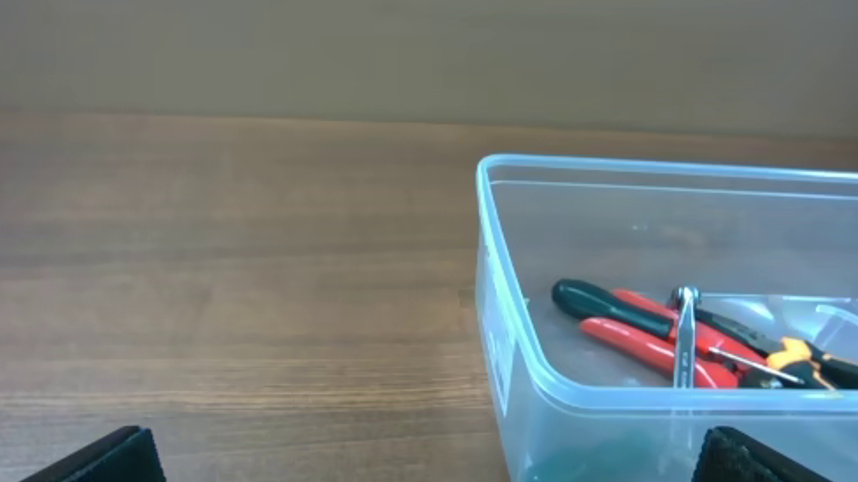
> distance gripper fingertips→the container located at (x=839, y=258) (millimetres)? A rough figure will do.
410 millimeters
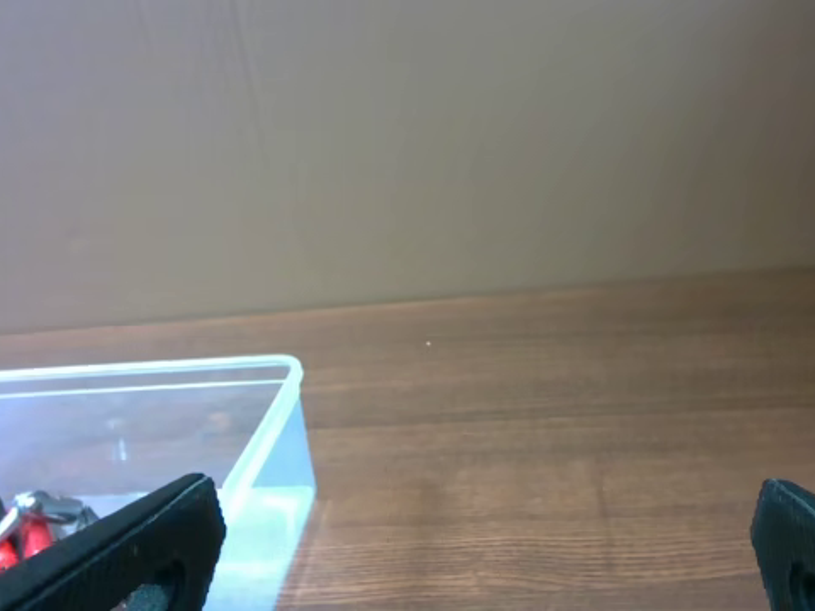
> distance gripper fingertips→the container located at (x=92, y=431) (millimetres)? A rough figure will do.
371 millimeters
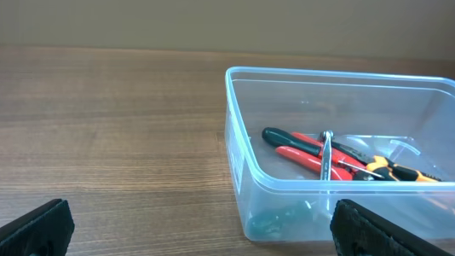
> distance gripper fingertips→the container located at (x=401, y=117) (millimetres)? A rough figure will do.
411 millimeters
